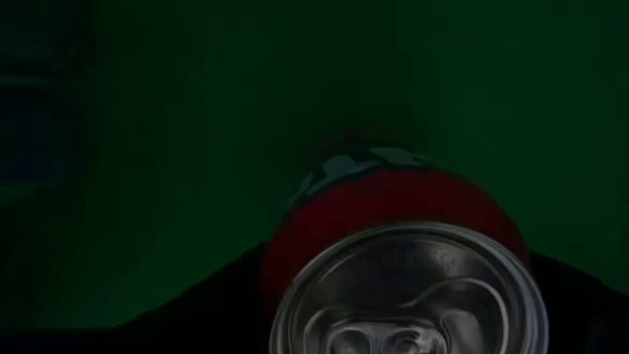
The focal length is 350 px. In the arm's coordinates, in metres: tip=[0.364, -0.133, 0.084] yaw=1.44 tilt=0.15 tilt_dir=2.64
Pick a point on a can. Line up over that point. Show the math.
Can: at (404, 307)
Spot straight below the gripper: (378, 257)
Offset right in the picture ≈ 0.000 m
Offset up in the picture ≈ 0.004 m
Picture right, in the arm's axes = (cos(yaw), sin(yaw)) = (cos(1.44), sin(1.44)) = (0.130, 0.991)
Picture up, in the arm's axes = (-sin(yaw), cos(yaw)) = (-0.991, 0.130)
Move = offset right * picture right + offset up * picture up = 0.000 * (0.130, 0.991) + 0.004 * (-0.991, 0.130) = (-0.004, 0.001) m
New position = tip + move = (0.364, -0.133) + (-0.004, 0.001) = (0.360, -0.132) m
Length of the move = sqrt((-0.004)^2 + 0.001^2) = 0.004 m
Lined up before the move (within 0.02 m)? 0.004 < 0.02, so yes
